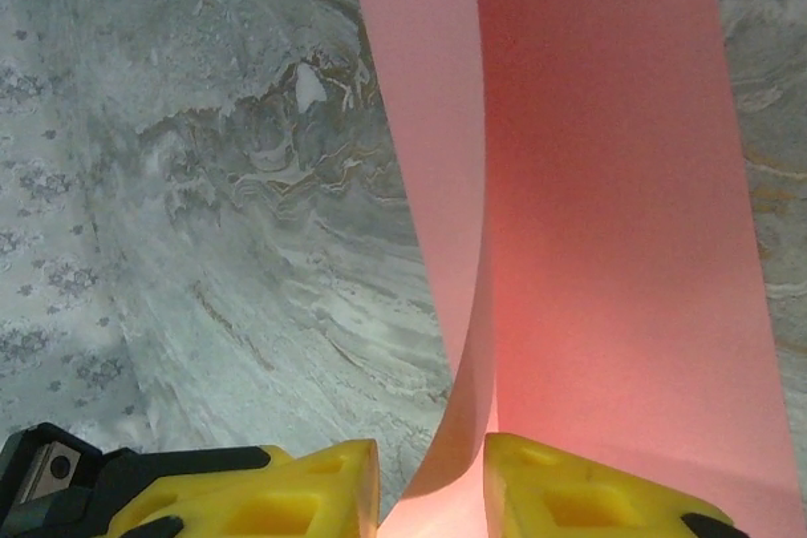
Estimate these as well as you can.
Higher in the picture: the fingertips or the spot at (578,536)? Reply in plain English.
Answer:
The fingertips are higher in the picture.
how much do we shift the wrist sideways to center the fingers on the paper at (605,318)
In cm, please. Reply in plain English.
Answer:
Taken left-right from the claw, the paper at (605,318) is located 4.4 cm right.
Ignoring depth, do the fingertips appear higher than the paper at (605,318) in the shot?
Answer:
No.
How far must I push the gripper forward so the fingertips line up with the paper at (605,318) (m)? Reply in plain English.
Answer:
The approach-axis offset between the TCP and the paper at (605,318) is 0.042 m.
